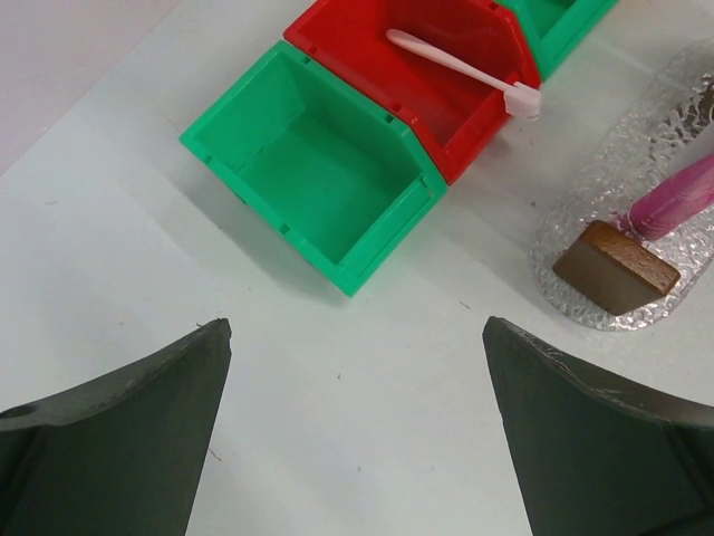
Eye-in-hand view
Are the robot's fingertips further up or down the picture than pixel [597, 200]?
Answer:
Down.
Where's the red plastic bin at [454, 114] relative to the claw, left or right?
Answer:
Right.
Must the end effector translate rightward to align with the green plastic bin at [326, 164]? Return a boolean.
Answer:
False
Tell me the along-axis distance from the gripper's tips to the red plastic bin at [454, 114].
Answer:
28.5cm.
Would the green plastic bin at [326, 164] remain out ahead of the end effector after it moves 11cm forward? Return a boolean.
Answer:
True
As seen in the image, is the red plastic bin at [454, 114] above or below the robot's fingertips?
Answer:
Above.
